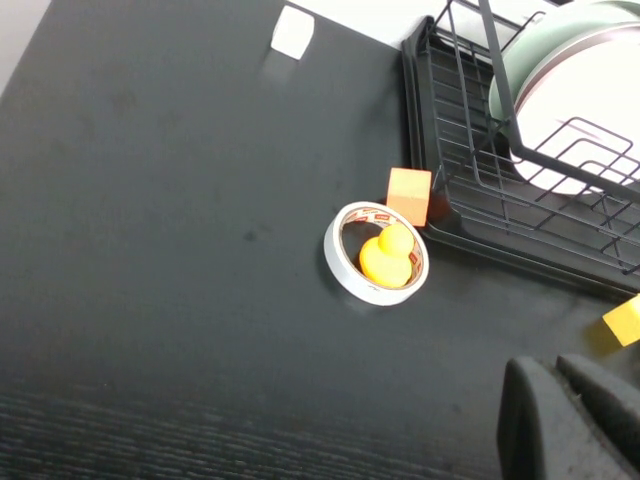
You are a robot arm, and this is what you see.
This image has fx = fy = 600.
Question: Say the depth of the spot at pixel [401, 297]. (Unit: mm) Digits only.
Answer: 508

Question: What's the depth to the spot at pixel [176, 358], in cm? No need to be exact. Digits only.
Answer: 41

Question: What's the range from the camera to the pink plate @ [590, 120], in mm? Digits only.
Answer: 666

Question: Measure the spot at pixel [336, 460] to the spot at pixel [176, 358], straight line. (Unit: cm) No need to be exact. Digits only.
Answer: 13

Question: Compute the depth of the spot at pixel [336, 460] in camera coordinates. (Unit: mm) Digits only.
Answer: 414

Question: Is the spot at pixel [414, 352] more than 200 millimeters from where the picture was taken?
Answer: yes

